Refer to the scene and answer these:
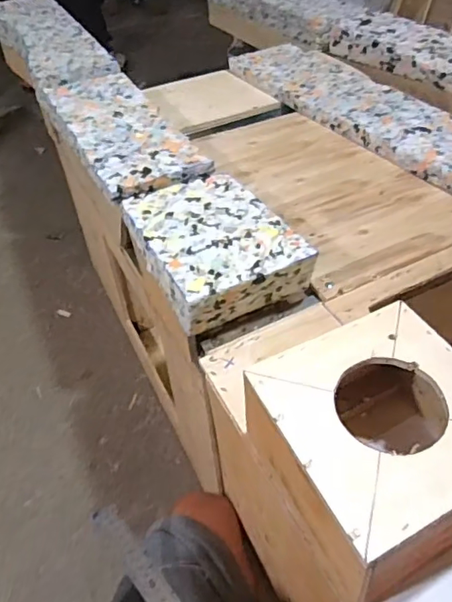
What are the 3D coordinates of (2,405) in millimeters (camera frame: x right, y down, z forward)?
(-440, 203, 1092)

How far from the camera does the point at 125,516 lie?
36.66 inches

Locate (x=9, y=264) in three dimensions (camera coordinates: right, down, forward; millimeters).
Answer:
(-559, -99, 1384)

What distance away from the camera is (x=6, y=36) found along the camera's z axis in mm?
1268

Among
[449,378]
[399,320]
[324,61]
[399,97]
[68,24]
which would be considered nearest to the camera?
[449,378]

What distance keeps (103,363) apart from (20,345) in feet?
0.656

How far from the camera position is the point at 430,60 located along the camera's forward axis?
97.2 cm

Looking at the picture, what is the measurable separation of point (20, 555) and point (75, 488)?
12.0cm

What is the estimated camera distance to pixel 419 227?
2.337 feet

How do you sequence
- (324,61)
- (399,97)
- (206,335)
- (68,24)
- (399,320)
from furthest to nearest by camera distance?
(68,24) → (324,61) → (399,97) → (206,335) → (399,320)

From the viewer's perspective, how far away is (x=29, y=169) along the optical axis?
165.0 cm

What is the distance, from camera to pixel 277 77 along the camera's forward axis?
40.76 inches

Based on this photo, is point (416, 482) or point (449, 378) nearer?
point (416, 482)

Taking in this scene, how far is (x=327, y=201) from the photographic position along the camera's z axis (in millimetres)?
782

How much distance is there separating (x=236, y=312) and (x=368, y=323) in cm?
17.5

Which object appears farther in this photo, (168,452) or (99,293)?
(99,293)

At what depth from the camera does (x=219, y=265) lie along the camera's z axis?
58.8 centimetres

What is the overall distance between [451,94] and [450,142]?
0.627 feet

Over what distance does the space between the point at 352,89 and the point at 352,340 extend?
2.293ft

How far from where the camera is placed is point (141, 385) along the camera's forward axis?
1108 millimetres

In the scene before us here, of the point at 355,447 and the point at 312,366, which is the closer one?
the point at 355,447

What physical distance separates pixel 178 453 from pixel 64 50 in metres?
0.862

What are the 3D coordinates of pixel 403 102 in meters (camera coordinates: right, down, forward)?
(0.338, -0.377, 0.938)
